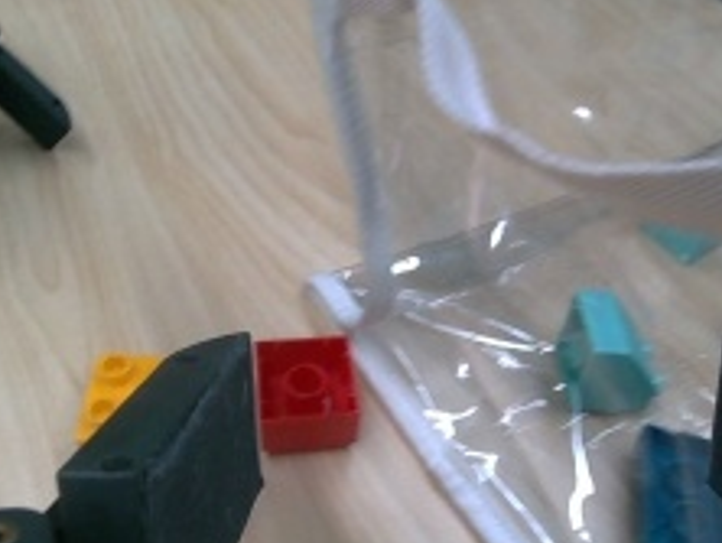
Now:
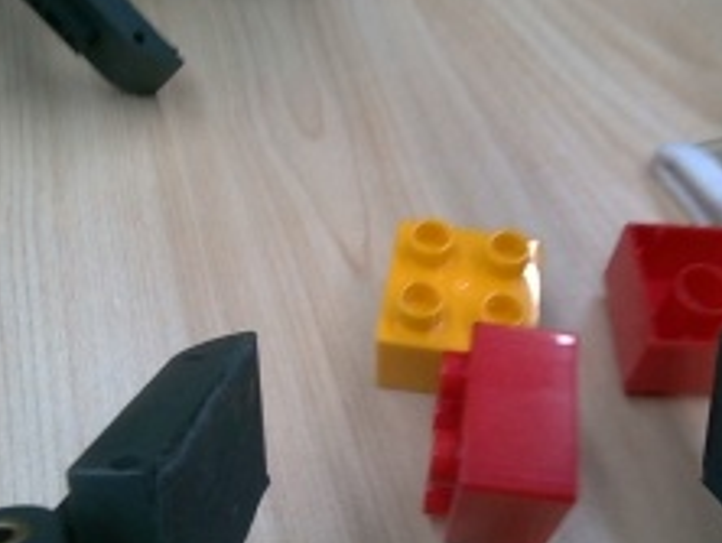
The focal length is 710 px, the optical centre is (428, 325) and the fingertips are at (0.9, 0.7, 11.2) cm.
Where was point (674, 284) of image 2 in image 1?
[283, 379]
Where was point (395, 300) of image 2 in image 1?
[85, 413]
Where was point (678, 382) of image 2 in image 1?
[296, 444]
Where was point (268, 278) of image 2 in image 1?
[11, 401]
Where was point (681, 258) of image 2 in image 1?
[290, 361]
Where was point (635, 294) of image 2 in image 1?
[258, 389]
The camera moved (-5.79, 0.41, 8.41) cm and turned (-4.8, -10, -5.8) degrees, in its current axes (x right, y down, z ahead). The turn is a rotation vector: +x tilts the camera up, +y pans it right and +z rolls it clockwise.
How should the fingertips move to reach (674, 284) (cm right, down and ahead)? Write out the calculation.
Match in image 1: (283, 379)
Lens distortion: small
Without the rotation = (283, 379) rotated by (4.8, 10, 5.8) degrees = (407, 310)
Parallax in x = 407 - 674 = -267 px
Pixels from centre = 407 - 428 = -21 px
Depth = (focal length * move right - pixels from centre * move ahead) / parallax = (710 * (-5.79) - (-21) * 8.41) / (-267) = (-4110.9 - (-176.61)) / (-267) = -3934.29 / (-267) = 14.7 cm
Right of the camera = (x - centre x) * depth / focal length = (674 - 428) * 14.7 / 710 = 5.1 cm
Down from the camera = (y - centre y) * depth / focal length = (284 - 325) * 14.7 / 710 = -0.8 cm
Offset = (right, down, depth) - fingertips = (5.1, -0.8, 14.7) - (0.9, 0.7, 11.2) = (4.2, -1.5, 3.5) cm
Would the fingertips close on that exact spot? no
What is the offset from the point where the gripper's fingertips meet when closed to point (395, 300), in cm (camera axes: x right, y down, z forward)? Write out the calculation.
Match in image 1: (85, 413)
Lens distortion: small
Without the rotation = (85, 413) rotated by (4.8, 10, 5.8) degrees = (225, 323)
Parallax in x = 225 - 395 = -170 px
Pixels from centre = 225 - 428 = -203 px
Depth = (focal length * move right - pixels from centre * move ahead) / parallax = (710 * (-5.79) - (-203) * 8.41) / (-170) = (-4110.9 - (-1707.23)) / (-170) = -2403.67 / (-170) = 14.1 cm
Right of the camera = (x - centre x) * depth / focal length = (395 - 428) * 14.1 / 710 = -0.7 cm
Down from the camera = (y - centre y) * depth / focal length = (300 - 325) * 14.1 / 710 = -0.5 cm
Offset = (right, down, depth) - fingertips = (-0.7, -0.5, 14.1) - (0.9, 0.7, 11.2) = (-1.6, -1.2, 2.9) cm
Would the fingertips close on that exact spot? no
